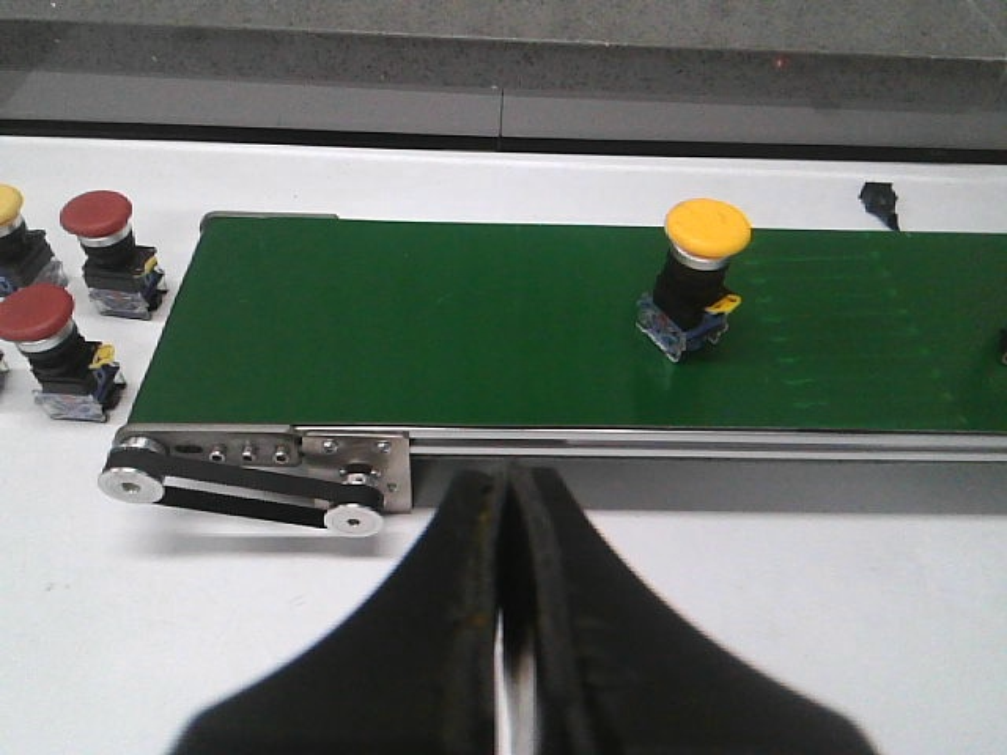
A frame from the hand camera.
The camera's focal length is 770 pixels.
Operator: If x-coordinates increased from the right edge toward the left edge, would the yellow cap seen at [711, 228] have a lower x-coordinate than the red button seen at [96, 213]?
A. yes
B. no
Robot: A
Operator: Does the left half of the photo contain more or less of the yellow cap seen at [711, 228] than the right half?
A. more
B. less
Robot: B
